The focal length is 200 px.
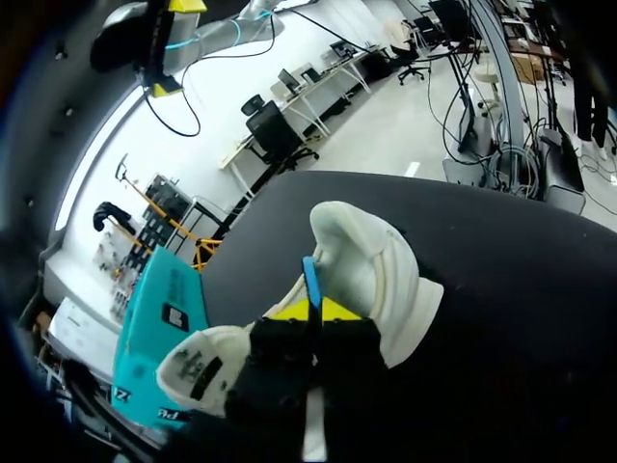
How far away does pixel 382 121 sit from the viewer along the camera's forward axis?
2158 millimetres

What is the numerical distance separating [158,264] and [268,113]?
6.952 ft

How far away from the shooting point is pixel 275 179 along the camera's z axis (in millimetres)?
594

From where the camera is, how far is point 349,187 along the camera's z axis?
0.334m

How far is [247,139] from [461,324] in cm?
280.0

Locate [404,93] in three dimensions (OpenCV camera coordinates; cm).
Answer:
(137.4, -201.4, 233.2)

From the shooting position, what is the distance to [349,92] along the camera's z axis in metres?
3.537

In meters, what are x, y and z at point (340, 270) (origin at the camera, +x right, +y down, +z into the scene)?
(0.020, 0.031, 0.143)

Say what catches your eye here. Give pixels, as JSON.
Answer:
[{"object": "thin blue insole", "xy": [310, 284]}]

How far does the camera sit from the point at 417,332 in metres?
0.103

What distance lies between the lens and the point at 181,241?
2.721 m

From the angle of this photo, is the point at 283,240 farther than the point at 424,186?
Yes

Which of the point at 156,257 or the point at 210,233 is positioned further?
the point at 210,233

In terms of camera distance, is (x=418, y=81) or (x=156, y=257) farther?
(x=418, y=81)

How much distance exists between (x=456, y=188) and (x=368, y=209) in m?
0.124

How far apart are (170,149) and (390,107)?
3.175m

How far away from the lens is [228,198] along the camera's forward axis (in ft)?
9.833

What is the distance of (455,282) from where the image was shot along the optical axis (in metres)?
0.144
